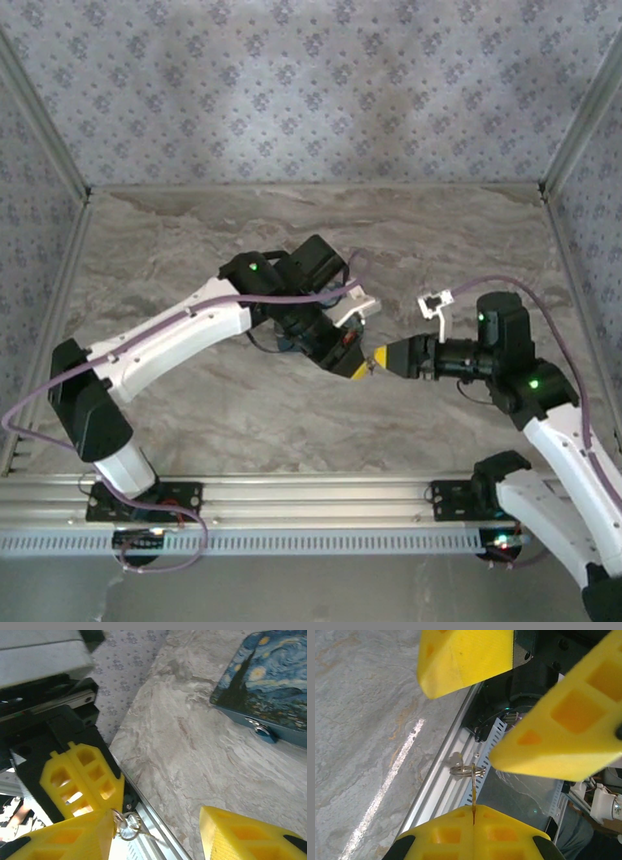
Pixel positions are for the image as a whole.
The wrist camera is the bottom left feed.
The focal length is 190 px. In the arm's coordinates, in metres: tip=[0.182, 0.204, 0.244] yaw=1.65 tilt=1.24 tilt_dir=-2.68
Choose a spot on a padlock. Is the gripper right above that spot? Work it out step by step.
Padlock: at (261, 730)
Going straight down, the gripper lands at: (300, 850)
Offset right in the picture ≈ 0.024 m, ignoring height (the point only appears left of the landing spot because of the viewpoint)
Offset up in the picture ≈ 0.147 m
Picture right, in the arm's axes = (cos(yaw), sin(yaw)) = (cos(1.65), sin(1.65)) = (-0.079, 0.997)
Picture up, in the arm's axes = (-sin(yaw), cos(yaw)) = (-0.997, -0.079)
Move = offset right · picture right + offset up · picture up = 0.024 · (-0.079, 0.997) + 0.147 · (-0.997, -0.079) = (-0.148, 0.012) m
New position = tip + move = (0.182, 0.204) + (-0.148, 0.012) = (0.034, 0.216) m
Distance to move = √((-0.148)² + 0.012²) = 0.148 m
Lined up (within 0.02 m)? 0.148 ≥ 0.02, so no
